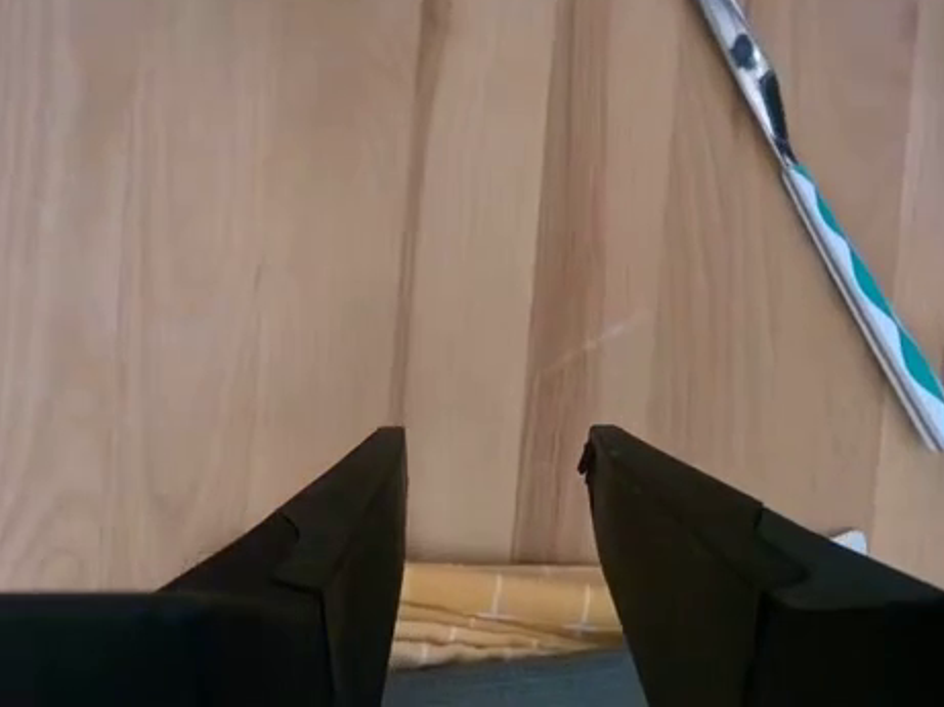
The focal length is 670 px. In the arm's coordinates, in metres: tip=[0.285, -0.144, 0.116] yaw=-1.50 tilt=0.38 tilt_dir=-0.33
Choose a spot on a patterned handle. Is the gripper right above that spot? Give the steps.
Patterned handle: at (932, 410)
Spot straight below the gripper: (406, 401)
Offset right in the image ≈ 0.193 m
Offset up in the image ≈ -0.005 m
Image right, in the arm's axes = (cos(yaw), sin(yaw)) = (cos(-1.50), sin(-1.50)) = (0.071, -0.997)
Image up, in the arm's axes = (-sin(yaw), cos(yaw)) = (0.997, 0.071)
Move = offset right × image right + offset up × image up = 0.193 × (0.071, -0.997) + (-0.005) × (0.997, 0.071) = (0.009, -0.193) m
Target = tip + move = (0.285, -0.144) + (0.009, -0.193) = (0.294, -0.337) m
Length of the move = √(0.009² + (-0.193)²) = 0.193 m
Lined up (within 0.02 m)? 0.193 ≥ 0.02, so no
